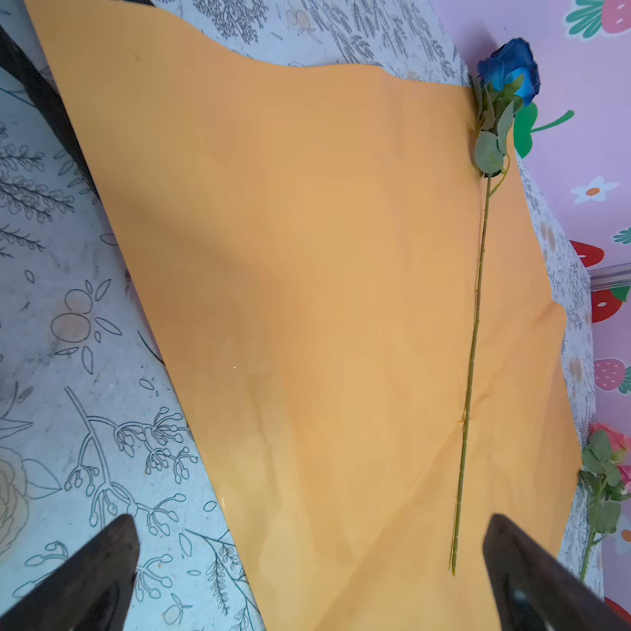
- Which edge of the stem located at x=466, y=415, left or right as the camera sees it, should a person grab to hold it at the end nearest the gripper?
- Left.
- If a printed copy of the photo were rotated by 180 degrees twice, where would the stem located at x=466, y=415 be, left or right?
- Right.
